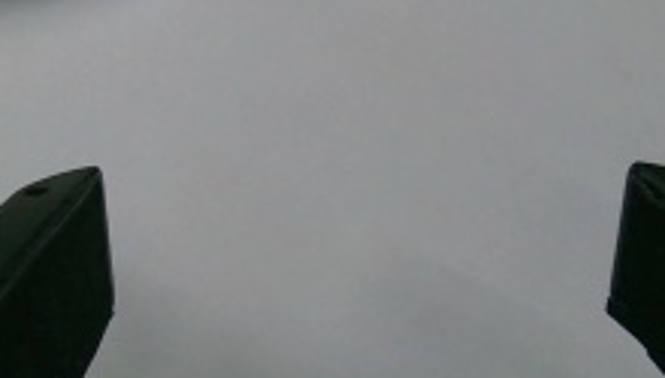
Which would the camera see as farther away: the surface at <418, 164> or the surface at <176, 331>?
The surface at <418, 164>.
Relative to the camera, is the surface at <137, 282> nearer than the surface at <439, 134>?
Yep.
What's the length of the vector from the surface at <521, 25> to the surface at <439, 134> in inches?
3.3 inches.
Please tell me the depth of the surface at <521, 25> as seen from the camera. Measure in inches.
10.4 inches.
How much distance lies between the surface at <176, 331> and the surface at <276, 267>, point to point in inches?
1.2 inches.
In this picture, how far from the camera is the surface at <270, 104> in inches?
7.9 inches.
